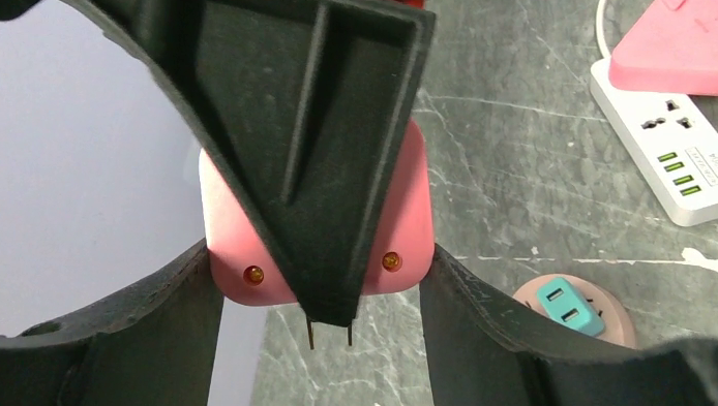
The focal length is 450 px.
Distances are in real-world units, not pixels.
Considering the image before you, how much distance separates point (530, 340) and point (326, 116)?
0.07 meters

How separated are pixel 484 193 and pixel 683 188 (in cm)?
19.8

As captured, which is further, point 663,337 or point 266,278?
point 663,337

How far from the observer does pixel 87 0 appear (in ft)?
0.31

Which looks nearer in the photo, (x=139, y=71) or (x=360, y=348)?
(x=360, y=348)

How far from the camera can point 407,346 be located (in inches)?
20.56

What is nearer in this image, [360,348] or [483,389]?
[483,389]

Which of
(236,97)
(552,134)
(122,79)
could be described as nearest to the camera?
(236,97)

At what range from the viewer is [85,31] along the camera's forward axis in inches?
22.99

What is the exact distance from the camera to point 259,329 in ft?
2.40

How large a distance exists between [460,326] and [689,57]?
36.5cm

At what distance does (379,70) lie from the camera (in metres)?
0.10

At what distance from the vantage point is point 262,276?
128mm

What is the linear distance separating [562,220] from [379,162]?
37.6 cm

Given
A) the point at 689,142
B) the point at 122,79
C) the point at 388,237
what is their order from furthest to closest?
the point at 122,79, the point at 689,142, the point at 388,237

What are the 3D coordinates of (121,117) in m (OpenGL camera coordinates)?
(-0.333, 0.120, -0.611)

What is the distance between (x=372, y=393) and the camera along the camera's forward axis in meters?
0.54

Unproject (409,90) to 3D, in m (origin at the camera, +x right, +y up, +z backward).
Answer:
(0.011, 0.025, -0.101)

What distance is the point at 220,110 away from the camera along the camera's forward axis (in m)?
0.11

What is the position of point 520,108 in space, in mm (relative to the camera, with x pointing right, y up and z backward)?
(180, 105, -499)

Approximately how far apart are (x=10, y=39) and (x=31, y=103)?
0.261 feet

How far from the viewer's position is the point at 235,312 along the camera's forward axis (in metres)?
0.71

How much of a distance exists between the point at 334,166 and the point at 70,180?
1.916 feet
